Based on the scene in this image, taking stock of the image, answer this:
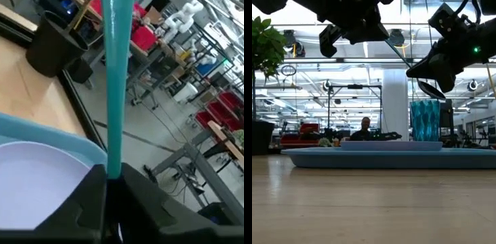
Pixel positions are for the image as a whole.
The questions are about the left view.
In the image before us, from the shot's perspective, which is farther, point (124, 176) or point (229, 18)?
point (229, 18)

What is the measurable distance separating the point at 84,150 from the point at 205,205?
228.0 centimetres

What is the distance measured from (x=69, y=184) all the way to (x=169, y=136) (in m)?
3.690

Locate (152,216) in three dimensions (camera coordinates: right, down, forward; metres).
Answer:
(0.007, 0.023, 0.064)

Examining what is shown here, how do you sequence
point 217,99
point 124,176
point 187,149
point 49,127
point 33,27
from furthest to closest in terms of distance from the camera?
point 217,99, point 187,149, point 33,27, point 49,127, point 124,176

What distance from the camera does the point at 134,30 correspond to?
106.19 inches

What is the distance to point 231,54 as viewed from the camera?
484.5cm

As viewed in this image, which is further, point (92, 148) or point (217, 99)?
point (217, 99)

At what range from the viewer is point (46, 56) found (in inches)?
19.81

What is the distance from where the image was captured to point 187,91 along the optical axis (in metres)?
5.001

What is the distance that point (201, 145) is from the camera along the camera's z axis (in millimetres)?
2830

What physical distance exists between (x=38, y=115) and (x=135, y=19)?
2501 mm

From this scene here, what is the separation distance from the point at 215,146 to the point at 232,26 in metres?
3.000

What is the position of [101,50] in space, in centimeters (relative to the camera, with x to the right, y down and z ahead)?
(-24.1, -81.4, 302.6)

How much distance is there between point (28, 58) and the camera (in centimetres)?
51.4

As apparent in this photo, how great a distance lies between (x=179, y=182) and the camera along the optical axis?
2.683 m

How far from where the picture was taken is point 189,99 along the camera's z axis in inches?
198.01

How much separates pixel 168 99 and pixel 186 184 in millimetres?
2593

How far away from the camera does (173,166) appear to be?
2.558 meters

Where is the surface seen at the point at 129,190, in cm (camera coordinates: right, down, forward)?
(0.2, 2.1, 8.0)

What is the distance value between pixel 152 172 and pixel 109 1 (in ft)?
8.268

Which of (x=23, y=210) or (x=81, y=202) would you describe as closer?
(x=81, y=202)

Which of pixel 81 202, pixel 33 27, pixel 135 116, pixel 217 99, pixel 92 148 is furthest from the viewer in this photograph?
pixel 217 99
